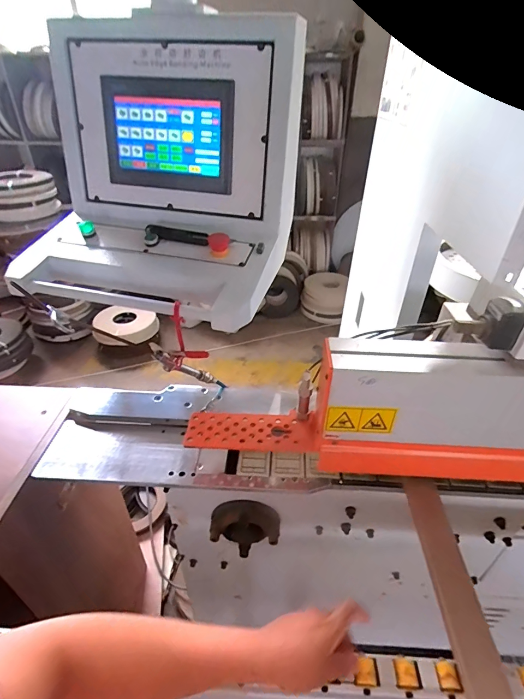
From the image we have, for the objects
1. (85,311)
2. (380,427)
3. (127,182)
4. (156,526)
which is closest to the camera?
(380,427)

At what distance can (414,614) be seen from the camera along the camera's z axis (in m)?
0.90

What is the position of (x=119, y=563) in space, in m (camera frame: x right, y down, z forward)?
(-0.421, 0.631, 1.090)

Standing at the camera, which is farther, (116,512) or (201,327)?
(201,327)

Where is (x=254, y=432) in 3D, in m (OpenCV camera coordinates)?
(-0.013, 0.147, 0.655)

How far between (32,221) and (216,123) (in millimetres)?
1838

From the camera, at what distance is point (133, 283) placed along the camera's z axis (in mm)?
822

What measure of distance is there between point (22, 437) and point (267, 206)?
0.66 metres

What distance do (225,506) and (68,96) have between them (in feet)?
2.80

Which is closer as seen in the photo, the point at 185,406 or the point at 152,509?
the point at 185,406

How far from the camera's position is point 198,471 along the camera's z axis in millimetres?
680

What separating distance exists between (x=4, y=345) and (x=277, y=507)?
234.3 centimetres

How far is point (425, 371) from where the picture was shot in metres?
0.52

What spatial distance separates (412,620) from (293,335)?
7.162 feet

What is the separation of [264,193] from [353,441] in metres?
0.50

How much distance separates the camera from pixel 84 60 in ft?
2.42

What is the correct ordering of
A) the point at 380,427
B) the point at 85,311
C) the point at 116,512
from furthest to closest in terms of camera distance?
the point at 85,311, the point at 116,512, the point at 380,427

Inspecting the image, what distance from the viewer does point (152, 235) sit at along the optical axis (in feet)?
2.42

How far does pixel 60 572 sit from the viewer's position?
0.93 m

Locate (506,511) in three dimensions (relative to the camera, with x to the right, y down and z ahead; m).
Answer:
(0.451, 0.301, 0.683)

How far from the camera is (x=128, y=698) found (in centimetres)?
34.5

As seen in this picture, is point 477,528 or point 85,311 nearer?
point 477,528

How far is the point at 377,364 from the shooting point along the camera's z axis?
52.4cm
